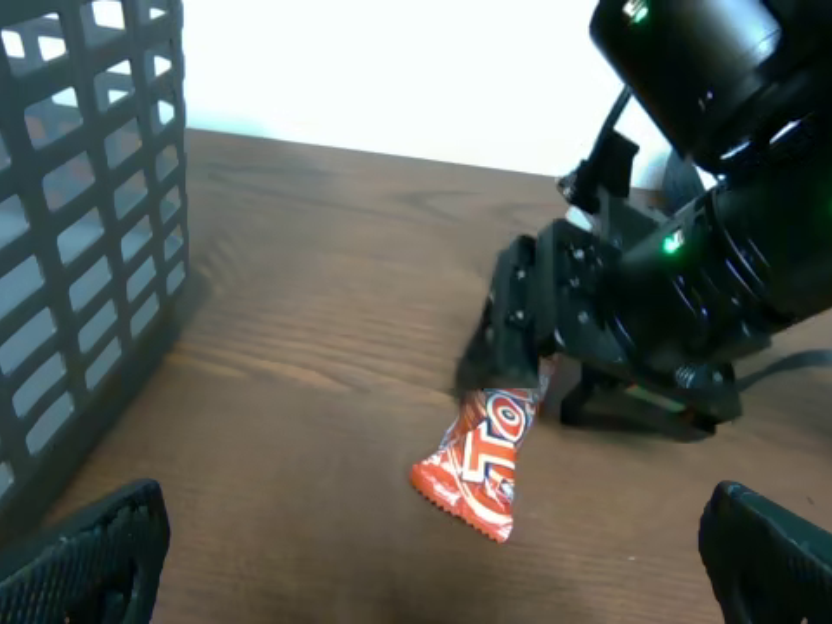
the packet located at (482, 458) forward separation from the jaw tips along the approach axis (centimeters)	14.4
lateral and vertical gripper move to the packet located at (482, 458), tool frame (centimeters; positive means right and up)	2.6, -11.2
